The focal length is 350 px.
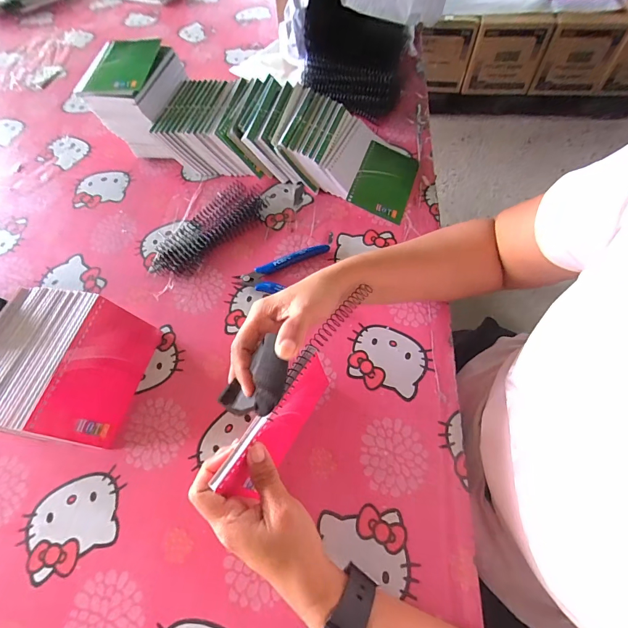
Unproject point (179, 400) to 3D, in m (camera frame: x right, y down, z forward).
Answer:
(-0.141, 0.090, 0.361)

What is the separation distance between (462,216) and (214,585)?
1643 millimetres

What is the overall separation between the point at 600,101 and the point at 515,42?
1.940 feet

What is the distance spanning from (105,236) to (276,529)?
1.408 feet

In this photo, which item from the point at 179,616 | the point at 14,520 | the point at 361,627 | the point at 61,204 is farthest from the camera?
the point at 61,204

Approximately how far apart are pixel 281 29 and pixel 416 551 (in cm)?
74.3

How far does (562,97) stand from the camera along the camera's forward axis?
5.727 feet

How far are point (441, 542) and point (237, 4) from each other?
106.3cm

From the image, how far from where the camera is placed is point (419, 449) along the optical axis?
0.33 m

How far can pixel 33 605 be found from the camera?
0.28m

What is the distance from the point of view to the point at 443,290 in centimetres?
36.4

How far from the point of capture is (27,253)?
462mm

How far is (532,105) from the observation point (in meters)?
1.79

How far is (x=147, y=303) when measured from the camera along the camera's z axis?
0.42m

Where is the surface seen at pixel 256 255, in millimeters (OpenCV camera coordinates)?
(-73, -74, 440)

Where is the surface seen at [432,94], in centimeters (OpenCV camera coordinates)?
(60.3, -112.3, 176.2)

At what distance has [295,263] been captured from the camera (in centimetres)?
43.0

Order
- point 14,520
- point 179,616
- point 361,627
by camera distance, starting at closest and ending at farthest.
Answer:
point 361,627, point 179,616, point 14,520

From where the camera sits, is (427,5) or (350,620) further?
(427,5)

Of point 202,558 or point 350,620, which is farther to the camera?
point 202,558

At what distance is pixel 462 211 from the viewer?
1581 mm

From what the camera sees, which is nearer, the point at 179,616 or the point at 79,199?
the point at 179,616

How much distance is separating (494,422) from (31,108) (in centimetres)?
89.3
